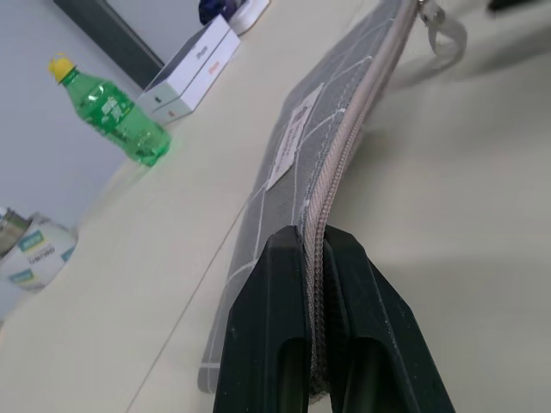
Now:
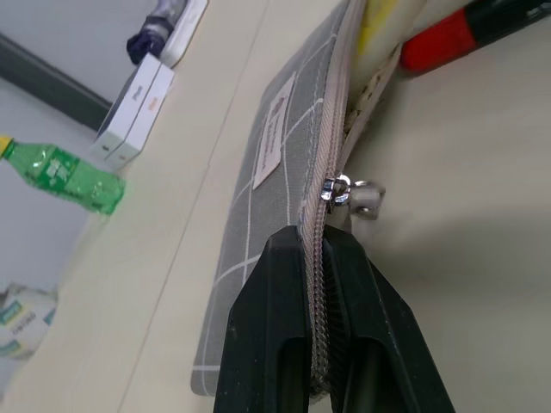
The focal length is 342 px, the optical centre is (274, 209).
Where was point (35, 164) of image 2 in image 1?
[91, 97]
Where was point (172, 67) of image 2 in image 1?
[240, 35]
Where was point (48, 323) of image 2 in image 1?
[65, 260]
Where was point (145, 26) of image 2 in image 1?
out of view
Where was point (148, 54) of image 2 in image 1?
[219, 16]
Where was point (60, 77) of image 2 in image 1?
[119, 23]
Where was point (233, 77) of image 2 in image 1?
[318, 53]
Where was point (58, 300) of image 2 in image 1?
[77, 241]
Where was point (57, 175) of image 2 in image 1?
[111, 113]
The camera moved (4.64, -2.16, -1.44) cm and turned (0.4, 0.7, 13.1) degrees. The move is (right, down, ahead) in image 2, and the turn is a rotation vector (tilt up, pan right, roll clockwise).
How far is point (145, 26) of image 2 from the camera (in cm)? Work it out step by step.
Match in image 1: out of view, so can't triangulate
Depth by eye ≈ 58.2 cm
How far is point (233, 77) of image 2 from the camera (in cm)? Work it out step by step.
Match in image 1: (318, 53)
Lens distortion: small
Corrected for the turn = (318, 53) rotated by (-0.4, -0.7, -13.1) degrees = (278, 51)
Parallax in x = 278 - 233 = 45 px
Pixels from centre = 278 - 274 = 4 px
Depth = (focal length × move right - pixels from centre × move ahead) / parallax = (342 × 4.64 - 4 × (-1.44)) / 45 = (1586.88 - (-5.76)) / 45 = 1592.64 / 45 = 35.4 cm
